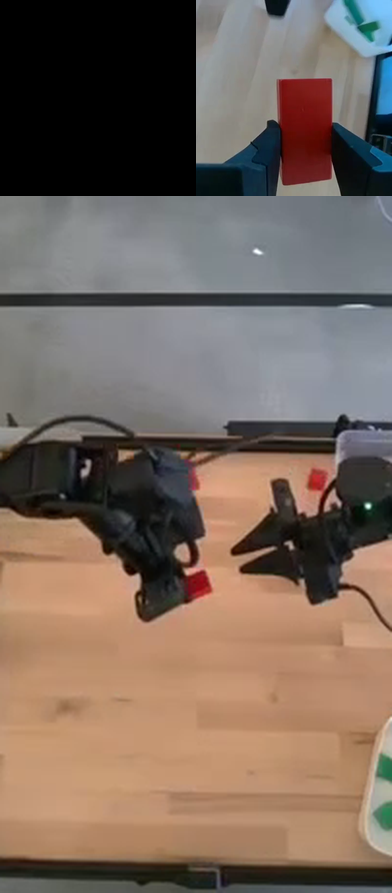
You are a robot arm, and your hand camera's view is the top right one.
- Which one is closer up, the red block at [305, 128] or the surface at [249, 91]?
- the red block at [305, 128]
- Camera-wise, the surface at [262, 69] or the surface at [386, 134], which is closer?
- the surface at [262, 69]
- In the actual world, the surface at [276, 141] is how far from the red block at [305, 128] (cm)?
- 2.2 cm
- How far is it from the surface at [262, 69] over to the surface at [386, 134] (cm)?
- 39.1 cm
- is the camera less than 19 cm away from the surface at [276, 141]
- yes
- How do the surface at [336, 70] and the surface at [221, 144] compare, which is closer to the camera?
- the surface at [221, 144]
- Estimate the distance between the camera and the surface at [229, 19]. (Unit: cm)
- 37.0 cm
